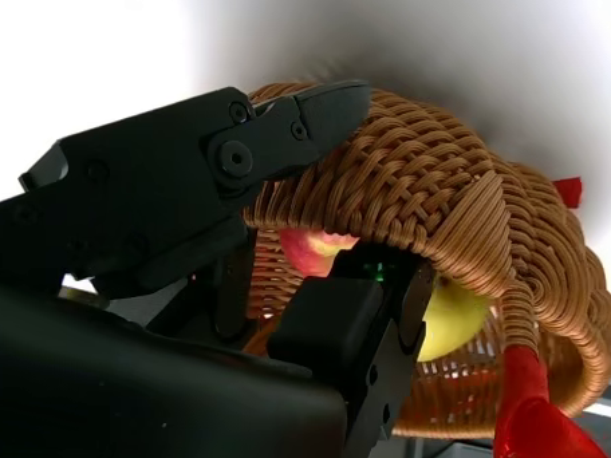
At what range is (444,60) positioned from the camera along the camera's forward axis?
20.0cm

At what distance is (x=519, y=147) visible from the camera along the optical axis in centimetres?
22.5

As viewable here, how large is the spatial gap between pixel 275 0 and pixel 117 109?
0.109m

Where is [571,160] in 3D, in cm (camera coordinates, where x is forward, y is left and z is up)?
(22.2, -11.6, 3.0)

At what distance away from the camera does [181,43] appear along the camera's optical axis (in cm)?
22.3

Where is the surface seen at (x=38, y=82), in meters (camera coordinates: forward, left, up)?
(0.265, 0.127, 0.070)

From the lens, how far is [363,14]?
0.631 feet

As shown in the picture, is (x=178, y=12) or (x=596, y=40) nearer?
(x=596, y=40)

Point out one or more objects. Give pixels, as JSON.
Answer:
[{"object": "apple", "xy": [312, 249]}, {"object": "woven wall", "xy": [453, 192]}]

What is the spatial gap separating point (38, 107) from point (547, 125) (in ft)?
0.805

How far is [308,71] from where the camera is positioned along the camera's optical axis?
0.219m

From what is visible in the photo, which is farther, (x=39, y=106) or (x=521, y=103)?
(x=39, y=106)

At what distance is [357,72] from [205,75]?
0.067 metres

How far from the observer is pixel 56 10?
0.225 metres

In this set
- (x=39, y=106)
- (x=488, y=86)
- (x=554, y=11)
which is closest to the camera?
(x=554, y=11)

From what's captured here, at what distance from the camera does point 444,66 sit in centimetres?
20.1

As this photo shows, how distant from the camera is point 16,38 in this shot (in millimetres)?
244

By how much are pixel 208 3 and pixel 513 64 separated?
11.7 centimetres
